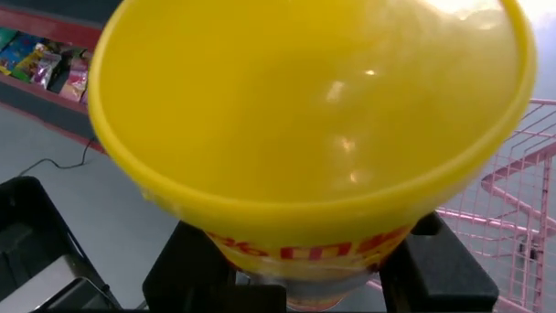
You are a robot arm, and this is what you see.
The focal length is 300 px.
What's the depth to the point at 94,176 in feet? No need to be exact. 5 feet
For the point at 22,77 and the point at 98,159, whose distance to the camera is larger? The point at 98,159
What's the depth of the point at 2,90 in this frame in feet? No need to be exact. 6 feet
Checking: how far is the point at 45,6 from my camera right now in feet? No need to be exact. 2 feet
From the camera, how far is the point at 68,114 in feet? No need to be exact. 5 feet
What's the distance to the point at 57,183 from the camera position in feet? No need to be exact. 5 feet
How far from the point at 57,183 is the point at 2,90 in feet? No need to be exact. 3 feet
